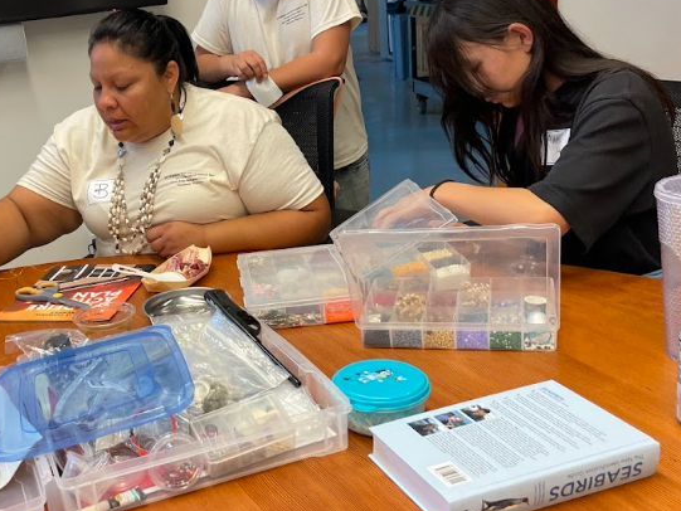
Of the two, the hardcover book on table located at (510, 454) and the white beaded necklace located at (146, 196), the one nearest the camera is the hardcover book on table.
